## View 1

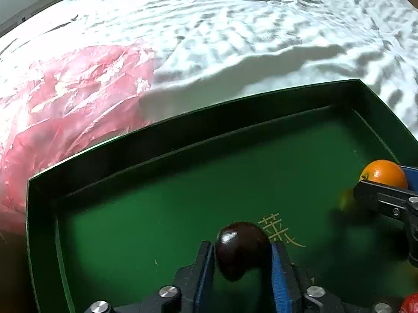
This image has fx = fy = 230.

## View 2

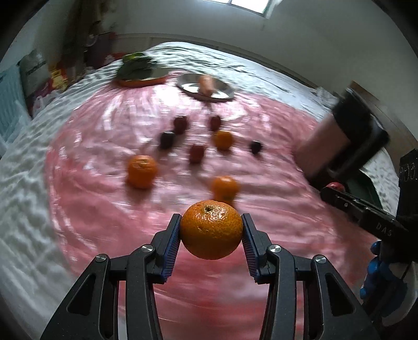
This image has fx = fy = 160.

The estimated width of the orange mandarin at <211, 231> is 4.2 cm.
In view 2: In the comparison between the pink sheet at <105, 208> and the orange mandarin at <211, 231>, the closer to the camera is the orange mandarin.
